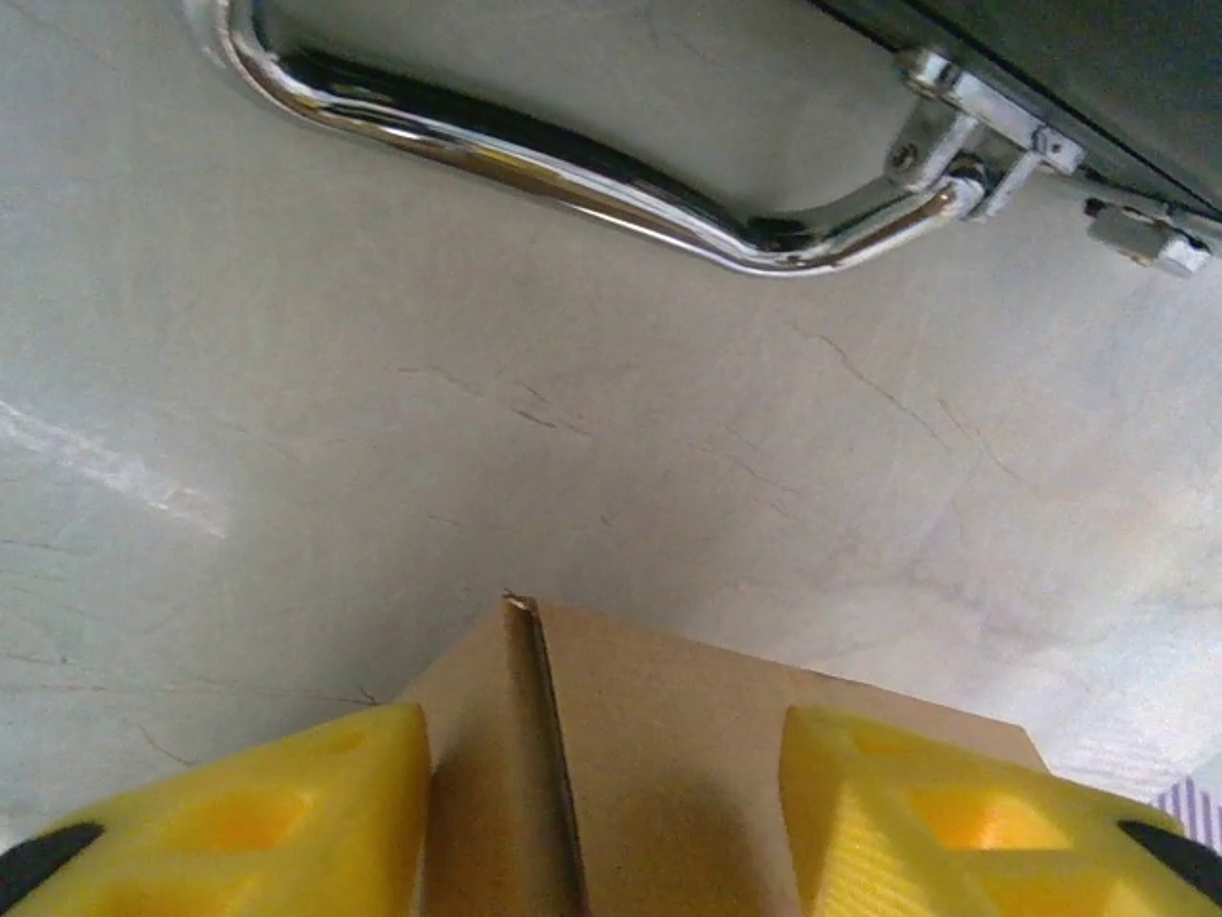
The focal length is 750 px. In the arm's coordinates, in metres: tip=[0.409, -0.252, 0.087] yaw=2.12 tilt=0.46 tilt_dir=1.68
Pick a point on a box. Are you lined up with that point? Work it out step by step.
Box: pixel (608, 749)
Where the gripper would land: (606, 744)
Gap right in the image ~ 0.000 m
Gap up in the image ~ 0.000 m
Image right, in the arm's axes = (cos(yaw), sin(yaw)) = (cos(2.12), sin(2.12)) = (-0.522, 0.853)
Image up, in the arm's axes = (-sin(yaw), cos(yaw)) = (-0.853, -0.522)
Move = gap right * image right + gap up * image up = 0.000 * (-0.522, 0.853) + 0.000 * (-0.853, -0.522) = (0.000, 0.000) m
Goal = tip + move = (0.409, -0.252) + (0.000, 0.000) = (0.409, -0.252) m
Distance to move = sqrt(0.000**2 + 0.000**2) = 0.000 m
Lined up (within 0.02 m)? 0.000 < 0.02, so yes
